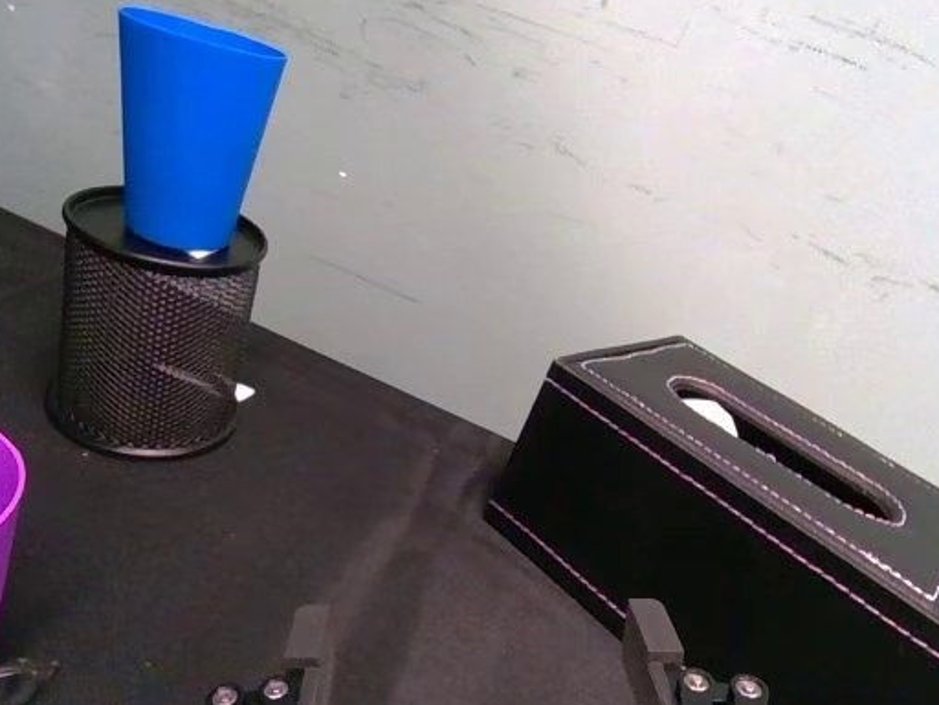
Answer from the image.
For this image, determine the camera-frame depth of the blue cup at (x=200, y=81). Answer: 26.0 cm
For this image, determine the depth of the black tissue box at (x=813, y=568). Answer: 26.2 cm
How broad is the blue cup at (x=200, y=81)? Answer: 5.2 cm
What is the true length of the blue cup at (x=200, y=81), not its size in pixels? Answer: 9.4 cm
